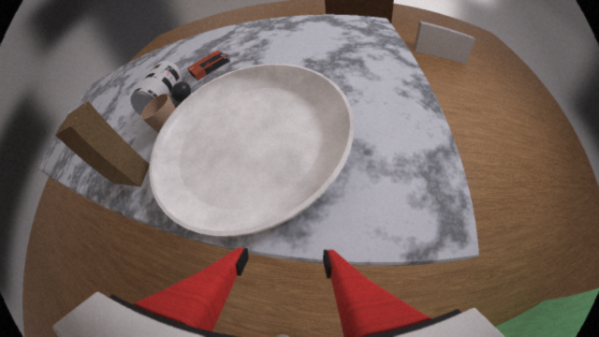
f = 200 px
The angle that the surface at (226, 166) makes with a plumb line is 90°.
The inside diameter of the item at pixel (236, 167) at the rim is 10.3 inches.
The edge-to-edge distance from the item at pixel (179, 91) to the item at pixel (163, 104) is 0.8 inches.
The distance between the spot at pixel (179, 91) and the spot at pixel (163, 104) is 1.5 inches.
